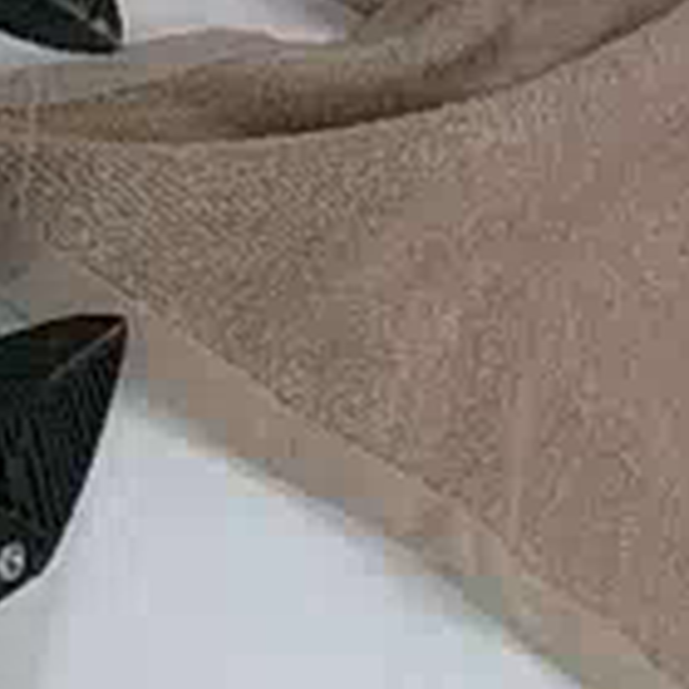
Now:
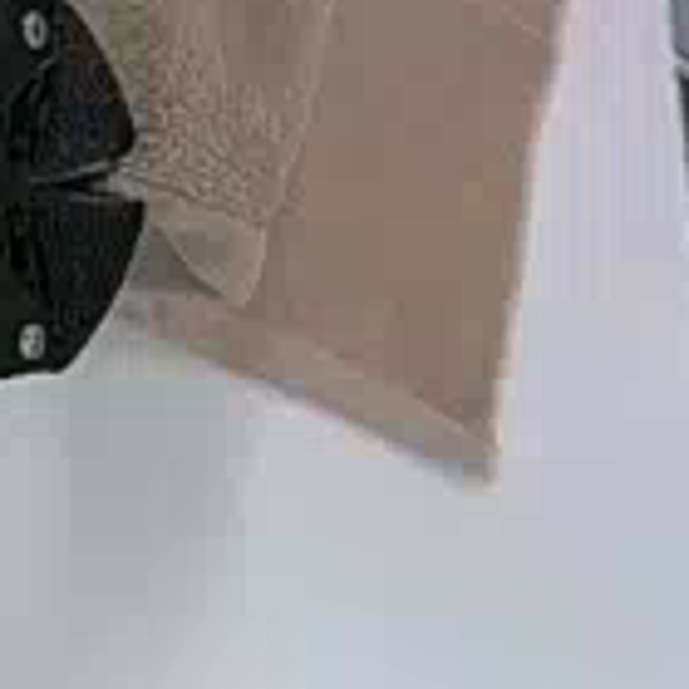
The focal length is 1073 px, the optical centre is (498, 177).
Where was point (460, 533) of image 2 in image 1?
out of view
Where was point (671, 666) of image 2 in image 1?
out of view
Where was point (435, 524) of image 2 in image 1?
out of view
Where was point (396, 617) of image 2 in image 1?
out of view
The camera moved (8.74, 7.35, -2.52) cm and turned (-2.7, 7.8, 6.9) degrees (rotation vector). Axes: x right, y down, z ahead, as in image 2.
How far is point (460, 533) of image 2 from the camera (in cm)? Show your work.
Match in image 1: out of view, so can't triangulate
Depth ≈ 37.7 cm
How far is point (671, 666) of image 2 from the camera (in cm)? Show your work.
Match in image 1: out of view, so can't triangulate
Depth ≈ 44.3 cm
